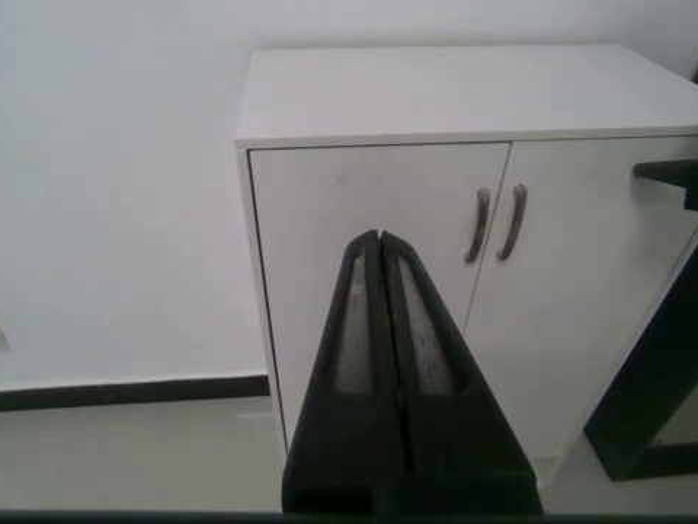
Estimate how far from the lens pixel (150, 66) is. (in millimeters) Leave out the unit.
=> 550
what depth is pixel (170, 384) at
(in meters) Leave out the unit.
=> 0.898
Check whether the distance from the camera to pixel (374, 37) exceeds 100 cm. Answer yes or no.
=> no
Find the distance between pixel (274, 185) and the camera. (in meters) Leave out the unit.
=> 0.380
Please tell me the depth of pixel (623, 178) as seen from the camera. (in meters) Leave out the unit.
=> 0.424
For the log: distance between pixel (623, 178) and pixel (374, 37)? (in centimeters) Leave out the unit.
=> 31.4
